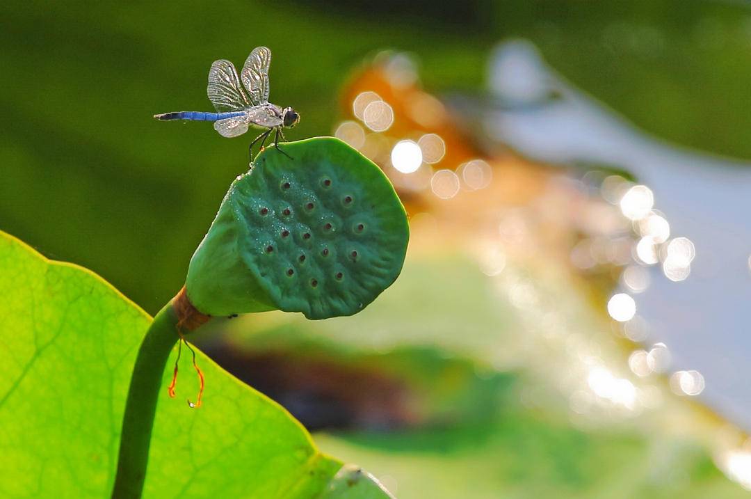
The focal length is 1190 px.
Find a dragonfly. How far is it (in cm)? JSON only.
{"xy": [243, 102], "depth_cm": 36.1}
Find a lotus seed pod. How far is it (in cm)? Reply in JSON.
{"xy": [301, 235], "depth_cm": 30.4}
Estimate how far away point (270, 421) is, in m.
0.395
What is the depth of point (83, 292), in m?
0.378
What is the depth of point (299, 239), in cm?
30.3
